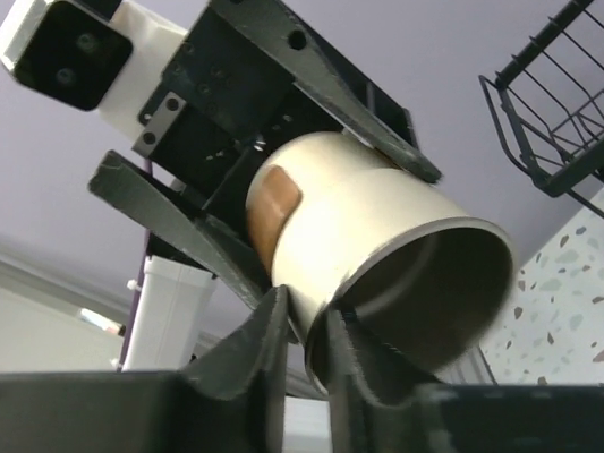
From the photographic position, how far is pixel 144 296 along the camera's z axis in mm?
350

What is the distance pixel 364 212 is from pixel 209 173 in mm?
123

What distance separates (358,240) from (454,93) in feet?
1.725

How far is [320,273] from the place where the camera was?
0.129 metres

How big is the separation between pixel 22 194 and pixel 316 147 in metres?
0.673

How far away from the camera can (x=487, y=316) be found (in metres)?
0.152

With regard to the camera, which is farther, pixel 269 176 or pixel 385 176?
pixel 269 176

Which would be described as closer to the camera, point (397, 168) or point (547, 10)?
point (397, 168)

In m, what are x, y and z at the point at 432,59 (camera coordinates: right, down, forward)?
(0.165, -0.211, 0.566)

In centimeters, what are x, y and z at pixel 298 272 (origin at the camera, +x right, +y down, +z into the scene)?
(-0.1, 1.4, 13.8)

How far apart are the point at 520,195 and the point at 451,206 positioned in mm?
589

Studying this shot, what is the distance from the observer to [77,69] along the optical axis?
202 millimetres

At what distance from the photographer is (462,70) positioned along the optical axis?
0.571 meters

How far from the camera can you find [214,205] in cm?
22.6

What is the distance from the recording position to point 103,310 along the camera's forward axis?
2.473 feet

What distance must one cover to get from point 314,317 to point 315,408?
37.3cm

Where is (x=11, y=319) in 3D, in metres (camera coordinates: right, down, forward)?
(-0.973, 0.314, 1.489)

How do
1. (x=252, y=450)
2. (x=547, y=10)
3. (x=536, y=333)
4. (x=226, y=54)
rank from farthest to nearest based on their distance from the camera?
(x=536, y=333)
(x=547, y=10)
(x=226, y=54)
(x=252, y=450)

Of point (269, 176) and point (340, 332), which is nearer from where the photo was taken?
point (340, 332)

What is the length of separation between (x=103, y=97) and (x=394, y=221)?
161 millimetres

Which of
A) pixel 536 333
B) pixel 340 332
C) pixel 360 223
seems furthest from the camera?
pixel 536 333

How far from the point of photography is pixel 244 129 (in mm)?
215

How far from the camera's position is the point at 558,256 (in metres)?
0.614
